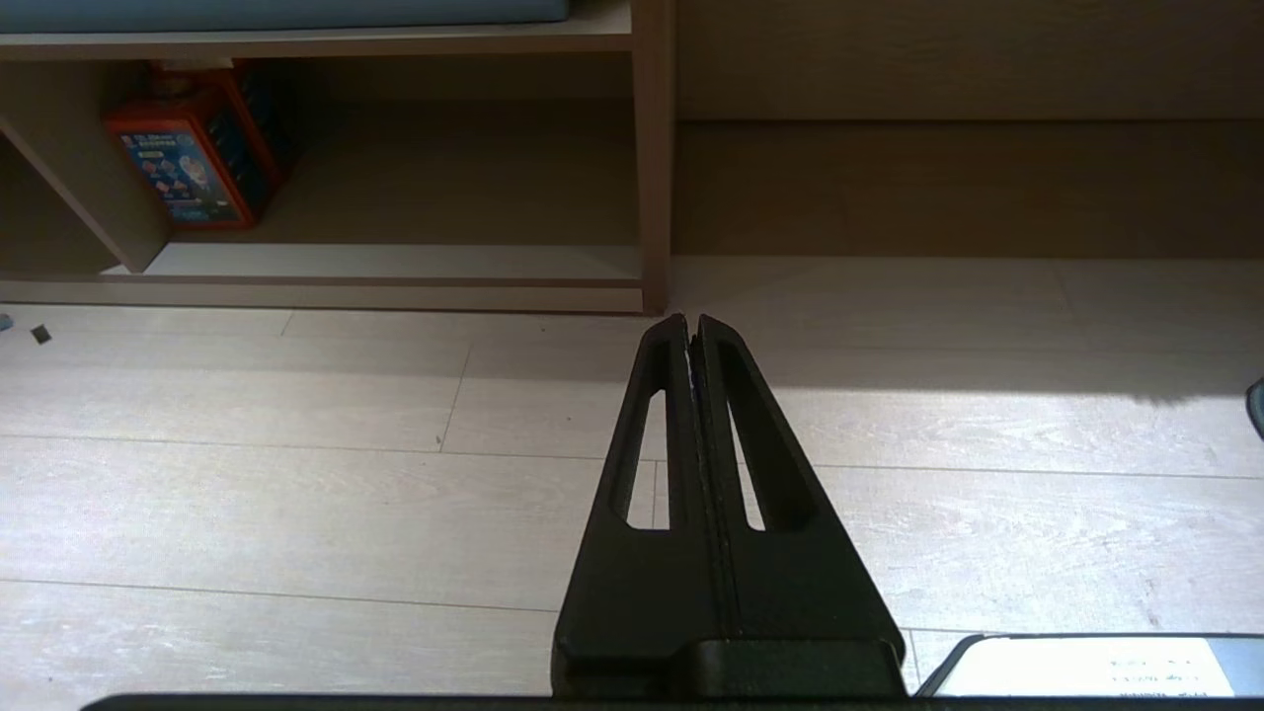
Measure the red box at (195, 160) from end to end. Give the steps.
True size: about 15.4 cm
Edges: (149, 184), (244, 137)
Size in pixels = sqrt((244 - 149)^2 + (184 - 137)^2) = 106 px
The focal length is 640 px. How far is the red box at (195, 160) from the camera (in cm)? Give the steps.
Depth = focal length * true size / size in pixels = 640 * 15.4 / 106 = 93.0 cm
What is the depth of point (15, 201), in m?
1.11
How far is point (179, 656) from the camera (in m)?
0.70
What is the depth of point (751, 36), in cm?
114.9
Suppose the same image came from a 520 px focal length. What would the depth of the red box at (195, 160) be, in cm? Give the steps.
Depth = focal length * true size / size in pixels = 520 * 15.4 / 106 = 75.5 cm
